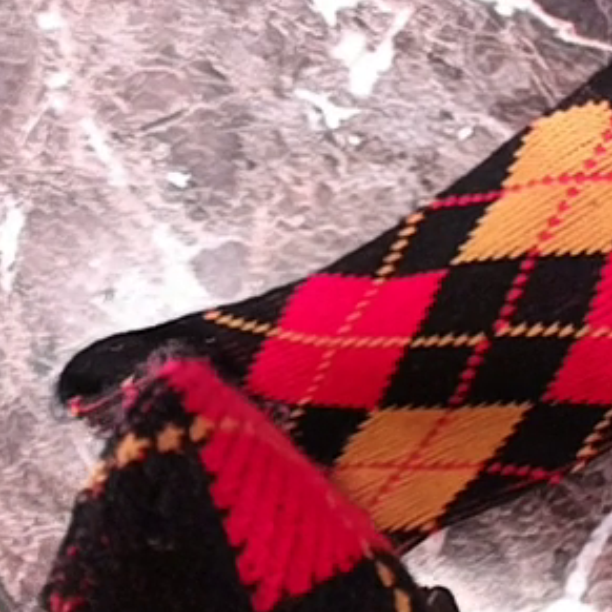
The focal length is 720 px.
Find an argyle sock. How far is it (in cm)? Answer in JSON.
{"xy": [573, 293], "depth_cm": 15.3}
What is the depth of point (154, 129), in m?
0.198
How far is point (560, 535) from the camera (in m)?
0.163
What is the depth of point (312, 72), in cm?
18.7
